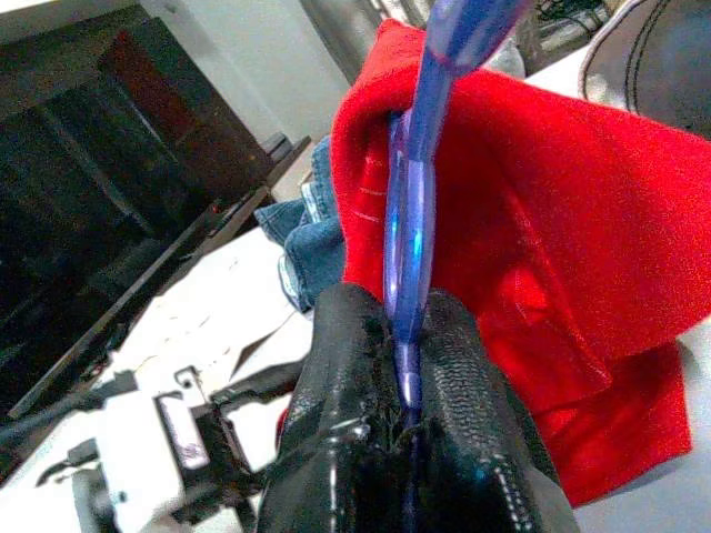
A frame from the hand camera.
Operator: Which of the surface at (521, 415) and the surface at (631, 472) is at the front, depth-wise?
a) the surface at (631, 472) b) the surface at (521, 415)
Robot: b
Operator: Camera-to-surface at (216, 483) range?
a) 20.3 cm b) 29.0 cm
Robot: a
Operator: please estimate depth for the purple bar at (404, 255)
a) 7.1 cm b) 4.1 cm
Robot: a
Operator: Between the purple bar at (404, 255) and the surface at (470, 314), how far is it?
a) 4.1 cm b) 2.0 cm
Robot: b
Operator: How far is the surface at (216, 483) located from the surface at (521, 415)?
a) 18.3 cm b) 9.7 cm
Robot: a
